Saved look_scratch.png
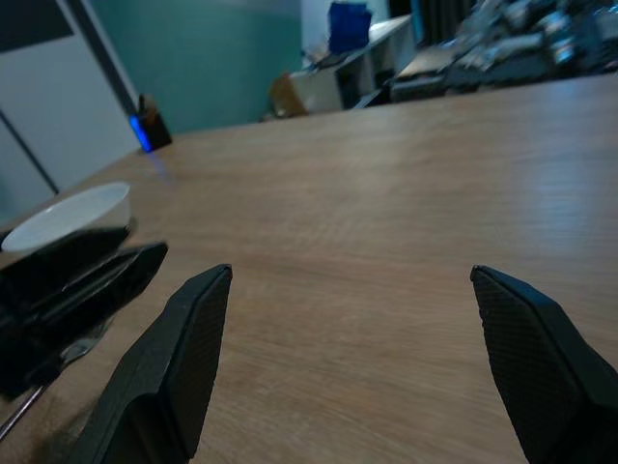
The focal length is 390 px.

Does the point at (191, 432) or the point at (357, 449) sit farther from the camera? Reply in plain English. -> The point at (357, 449), I'd say.
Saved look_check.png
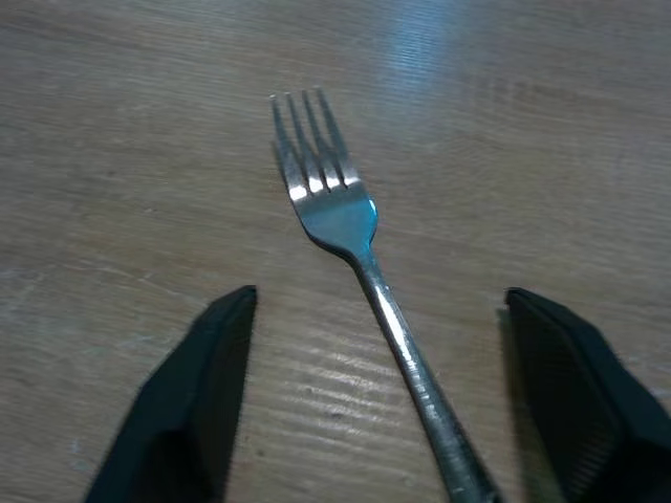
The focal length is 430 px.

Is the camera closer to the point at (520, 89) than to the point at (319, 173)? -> no
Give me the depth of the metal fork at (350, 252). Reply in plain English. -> The metal fork at (350, 252) sits about 113 mm away.
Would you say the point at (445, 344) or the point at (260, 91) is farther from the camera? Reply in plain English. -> The point at (260, 91) is farther.
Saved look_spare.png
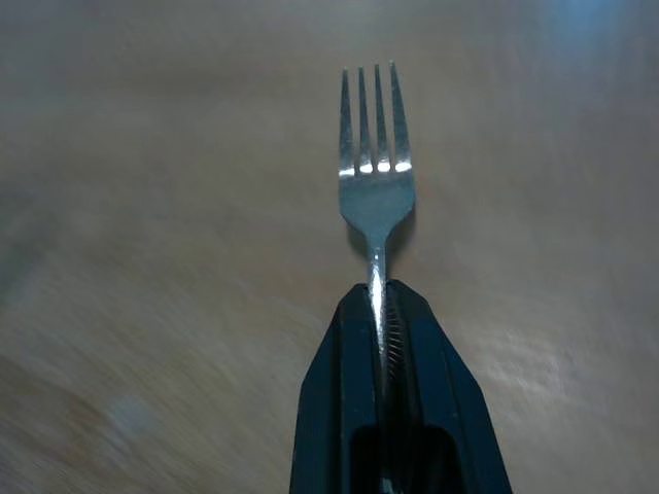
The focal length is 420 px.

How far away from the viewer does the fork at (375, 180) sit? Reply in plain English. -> It's about 125 mm away.
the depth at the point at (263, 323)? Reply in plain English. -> Roughly 126 mm from the viewpoint.
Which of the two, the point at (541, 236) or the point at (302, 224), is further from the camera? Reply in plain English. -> The more distant is the point at (302, 224).
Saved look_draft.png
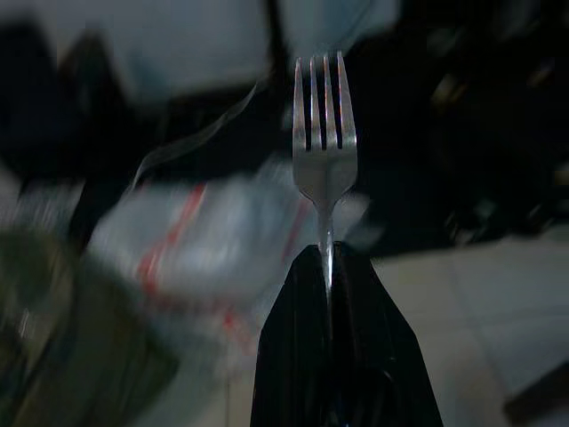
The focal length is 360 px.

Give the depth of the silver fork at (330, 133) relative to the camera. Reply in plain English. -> About 131 mm.
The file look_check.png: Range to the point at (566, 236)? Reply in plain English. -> The camera is 124 mm from the point at (566, 236).
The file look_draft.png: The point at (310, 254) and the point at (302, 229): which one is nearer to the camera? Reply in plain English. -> Looks like the point at (310, 254).
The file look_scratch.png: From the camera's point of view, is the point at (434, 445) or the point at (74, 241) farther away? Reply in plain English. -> The point at (74, 241) sits farther back.
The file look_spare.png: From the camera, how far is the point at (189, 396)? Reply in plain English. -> 120 mm.
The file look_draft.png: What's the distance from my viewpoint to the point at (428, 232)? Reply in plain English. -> The camera is 968 mm from the point at (428, 232).
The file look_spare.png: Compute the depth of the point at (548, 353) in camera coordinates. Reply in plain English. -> That's 105 mm.
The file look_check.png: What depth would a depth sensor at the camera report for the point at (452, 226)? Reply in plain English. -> That's 124 mm.
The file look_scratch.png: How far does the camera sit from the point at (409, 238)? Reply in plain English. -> Looks like 347 mm.
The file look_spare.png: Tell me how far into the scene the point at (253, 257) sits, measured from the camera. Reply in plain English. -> The camera is 141 mm from the point at (253, 257).
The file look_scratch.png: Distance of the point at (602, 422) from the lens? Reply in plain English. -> Roughly 67 mm.
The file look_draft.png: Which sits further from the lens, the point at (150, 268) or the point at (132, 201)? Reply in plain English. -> The point at (132, 201), I'd say.
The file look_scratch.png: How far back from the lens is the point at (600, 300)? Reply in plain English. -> Roughly 238 mm from the viewpoint.
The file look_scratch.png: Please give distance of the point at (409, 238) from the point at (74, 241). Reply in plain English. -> Around 255 mm, point to point.
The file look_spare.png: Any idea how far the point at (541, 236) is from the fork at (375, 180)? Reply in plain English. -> I get 50 mm.
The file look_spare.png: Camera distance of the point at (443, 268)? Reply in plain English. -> Looks like 126 mm.
